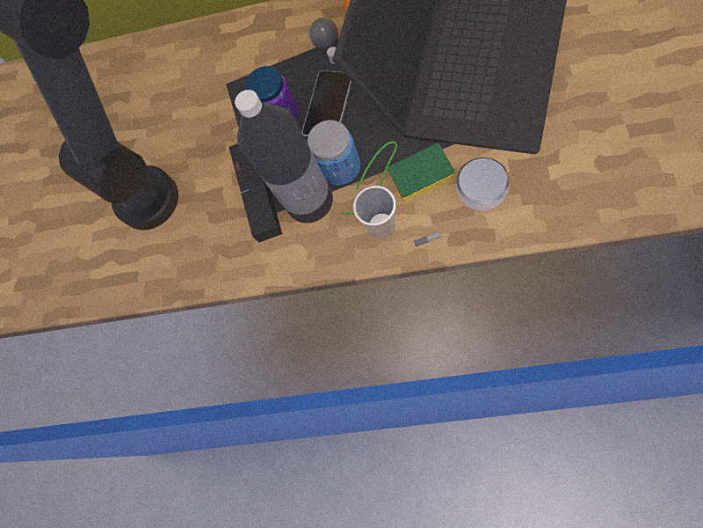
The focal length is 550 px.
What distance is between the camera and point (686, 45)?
0.943 m

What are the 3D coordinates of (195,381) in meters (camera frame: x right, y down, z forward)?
(-0.548, 0.412, 1.925)

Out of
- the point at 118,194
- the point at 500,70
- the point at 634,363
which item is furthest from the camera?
the point at 500,70

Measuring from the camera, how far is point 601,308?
5.731 feet

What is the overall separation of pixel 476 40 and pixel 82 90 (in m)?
0.675

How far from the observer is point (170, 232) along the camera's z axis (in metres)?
1.022

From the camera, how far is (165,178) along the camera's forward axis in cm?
101.8

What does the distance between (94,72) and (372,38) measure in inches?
25.81

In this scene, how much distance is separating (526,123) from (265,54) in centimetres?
53.4

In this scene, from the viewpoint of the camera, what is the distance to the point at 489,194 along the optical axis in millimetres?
891

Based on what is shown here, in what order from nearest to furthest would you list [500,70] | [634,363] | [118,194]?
[634,363] < [118,194] < [500,70]

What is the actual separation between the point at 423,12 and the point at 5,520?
2.096 m

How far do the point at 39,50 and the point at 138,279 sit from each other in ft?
1.437

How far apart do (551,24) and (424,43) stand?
0.228 metres

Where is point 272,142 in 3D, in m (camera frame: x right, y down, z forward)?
(-0.106, -0.164, 0.739)

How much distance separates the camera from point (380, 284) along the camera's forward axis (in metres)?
1.906

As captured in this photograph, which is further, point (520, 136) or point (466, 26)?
point (466, 26)

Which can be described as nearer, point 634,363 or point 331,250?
point 634,363

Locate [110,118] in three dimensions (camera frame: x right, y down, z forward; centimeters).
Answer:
(-49.7, -30.0, 113.1)

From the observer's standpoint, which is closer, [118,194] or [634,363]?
[634,363]

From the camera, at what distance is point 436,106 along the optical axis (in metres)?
0.982

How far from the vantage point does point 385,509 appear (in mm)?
1687

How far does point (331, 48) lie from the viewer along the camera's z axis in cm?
105.0
